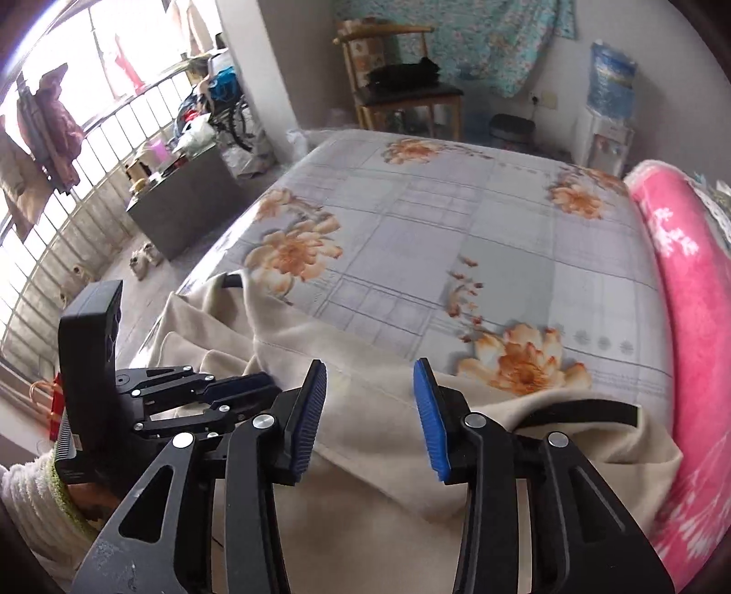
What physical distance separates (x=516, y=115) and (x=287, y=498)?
178.0cm

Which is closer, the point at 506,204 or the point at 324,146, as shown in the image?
the point at 506,204

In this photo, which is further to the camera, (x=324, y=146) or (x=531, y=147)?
(x=531, y=147)

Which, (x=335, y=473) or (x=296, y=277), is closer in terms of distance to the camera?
(x=335, y=473)

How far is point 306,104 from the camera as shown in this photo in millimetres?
1240

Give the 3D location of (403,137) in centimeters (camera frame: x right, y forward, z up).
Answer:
(5.7, 46.2, 30.4)

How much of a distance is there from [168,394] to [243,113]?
2.01 meters

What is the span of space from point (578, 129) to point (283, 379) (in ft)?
5.73

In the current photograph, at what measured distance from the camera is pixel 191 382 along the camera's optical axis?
17.0cm

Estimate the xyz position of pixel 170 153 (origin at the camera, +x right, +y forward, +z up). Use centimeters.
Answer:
(-107.1, 104.1, 76.9)

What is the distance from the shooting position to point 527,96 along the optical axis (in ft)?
3.48

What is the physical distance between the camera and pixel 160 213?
1.03 metres

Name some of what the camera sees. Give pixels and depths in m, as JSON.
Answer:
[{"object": "garment", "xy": [375, 457], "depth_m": 0.160}]

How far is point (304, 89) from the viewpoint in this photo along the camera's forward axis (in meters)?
1.18

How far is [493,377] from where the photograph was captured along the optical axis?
199 mm

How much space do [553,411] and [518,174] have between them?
34.5 cm

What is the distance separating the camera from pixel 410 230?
30.6 cm

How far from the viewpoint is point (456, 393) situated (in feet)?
0.31
